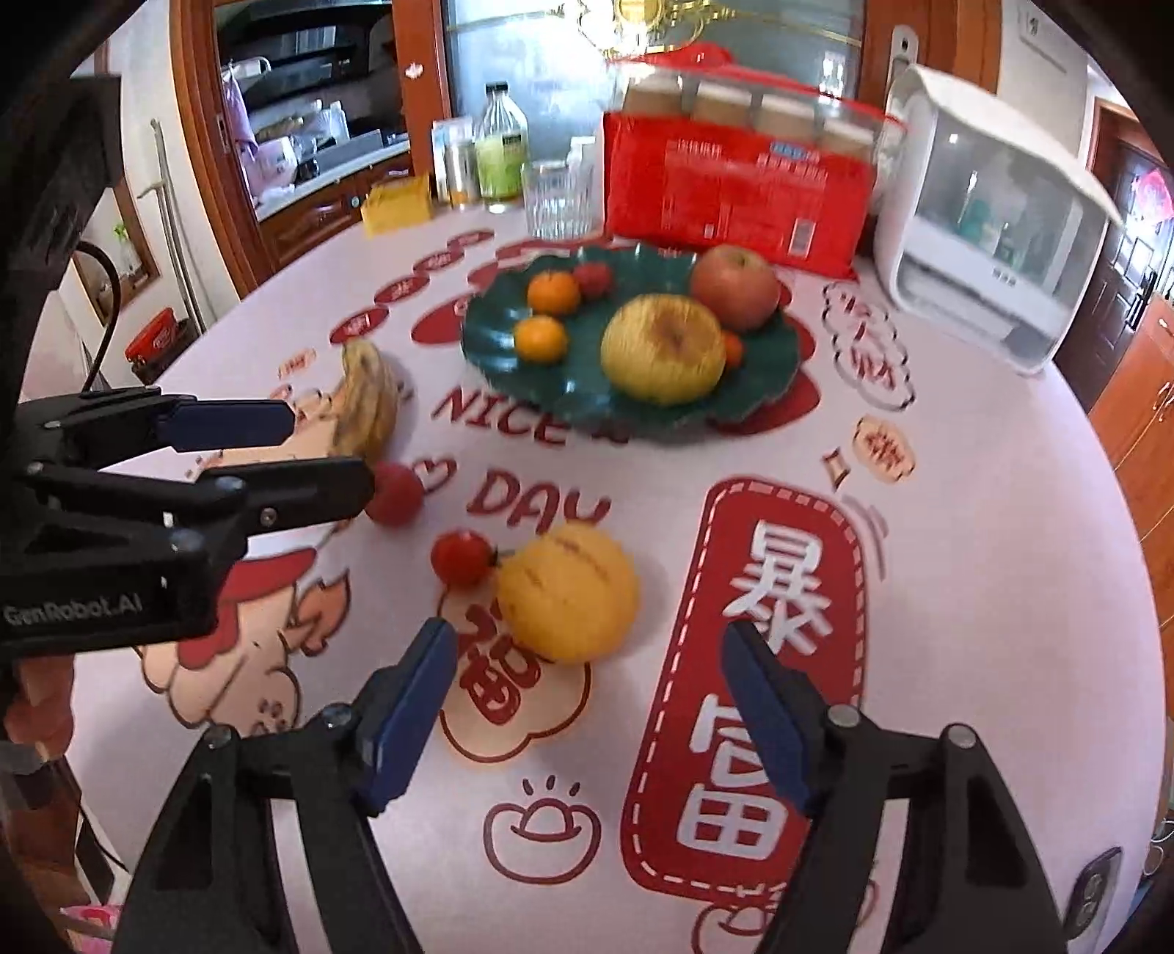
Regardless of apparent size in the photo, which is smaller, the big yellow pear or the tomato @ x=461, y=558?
tomato
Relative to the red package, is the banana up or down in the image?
down
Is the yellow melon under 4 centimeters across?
no
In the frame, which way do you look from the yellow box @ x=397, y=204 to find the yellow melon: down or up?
down
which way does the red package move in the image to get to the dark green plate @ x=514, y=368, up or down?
down
